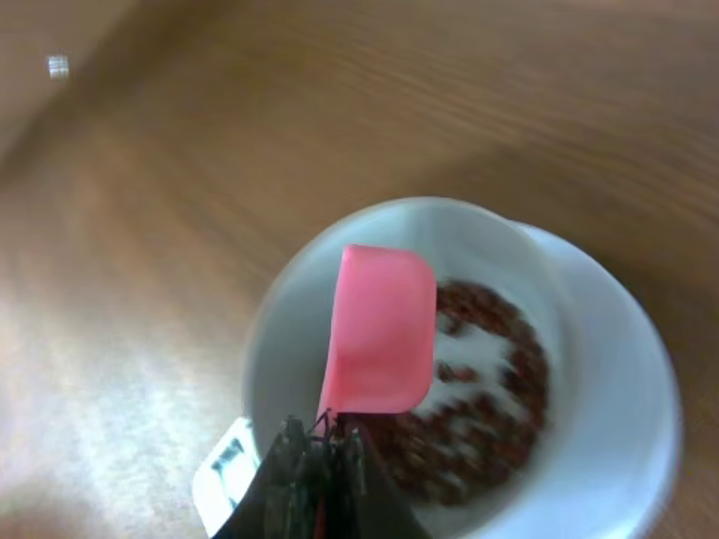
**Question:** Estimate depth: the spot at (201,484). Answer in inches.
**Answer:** The camera is 10.4 inches from the spot at (201,484).

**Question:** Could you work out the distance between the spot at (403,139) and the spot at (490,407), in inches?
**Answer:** Roughly 8.1 inches.

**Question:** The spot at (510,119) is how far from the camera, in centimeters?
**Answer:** Approximately 29.6 centimeters.

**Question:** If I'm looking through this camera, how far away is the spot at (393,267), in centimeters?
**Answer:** Maybe 11.0 centimeters.

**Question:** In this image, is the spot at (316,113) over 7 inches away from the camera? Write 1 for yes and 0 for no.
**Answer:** 1

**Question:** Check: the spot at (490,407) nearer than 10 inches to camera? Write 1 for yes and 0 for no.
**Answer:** 1

